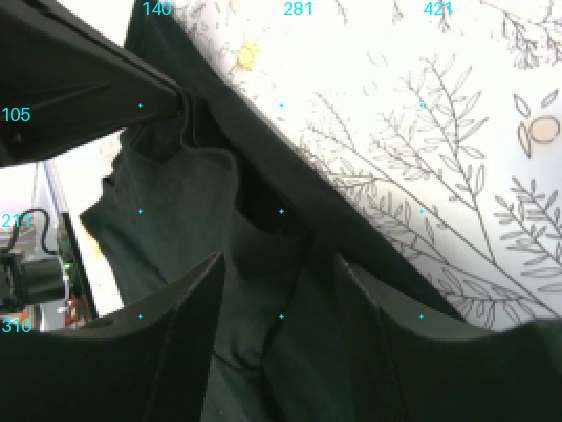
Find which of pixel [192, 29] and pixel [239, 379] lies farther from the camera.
pixel [192, 29]

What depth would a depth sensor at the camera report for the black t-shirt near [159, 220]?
around 24 cm

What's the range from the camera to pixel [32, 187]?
around 72 cm

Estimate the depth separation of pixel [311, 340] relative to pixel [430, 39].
around 4 cm

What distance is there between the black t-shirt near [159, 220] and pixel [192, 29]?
around 13 cm

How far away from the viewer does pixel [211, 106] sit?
around 19 cm

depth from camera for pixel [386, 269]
around 13 cm

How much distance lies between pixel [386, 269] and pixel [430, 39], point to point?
around 8 cm

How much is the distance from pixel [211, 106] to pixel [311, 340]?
around 13 cm

